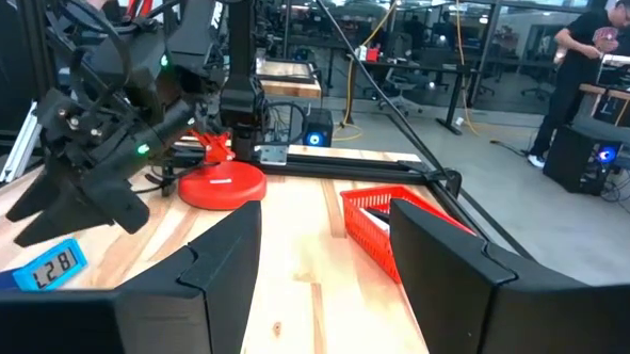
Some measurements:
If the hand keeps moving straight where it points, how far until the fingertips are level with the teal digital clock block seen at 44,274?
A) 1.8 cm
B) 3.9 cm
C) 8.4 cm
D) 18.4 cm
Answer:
D)
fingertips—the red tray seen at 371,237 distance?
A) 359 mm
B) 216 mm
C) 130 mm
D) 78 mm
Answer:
A)
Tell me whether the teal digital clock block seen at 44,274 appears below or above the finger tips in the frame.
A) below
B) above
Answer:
A)
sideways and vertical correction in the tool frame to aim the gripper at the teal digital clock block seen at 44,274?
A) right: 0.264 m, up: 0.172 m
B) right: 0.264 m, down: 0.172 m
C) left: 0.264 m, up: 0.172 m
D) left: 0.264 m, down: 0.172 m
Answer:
D)
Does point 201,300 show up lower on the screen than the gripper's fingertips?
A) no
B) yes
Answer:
B)
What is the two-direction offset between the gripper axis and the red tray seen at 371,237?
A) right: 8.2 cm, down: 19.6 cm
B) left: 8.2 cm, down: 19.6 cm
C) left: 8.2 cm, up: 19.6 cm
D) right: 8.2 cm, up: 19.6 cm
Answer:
A)
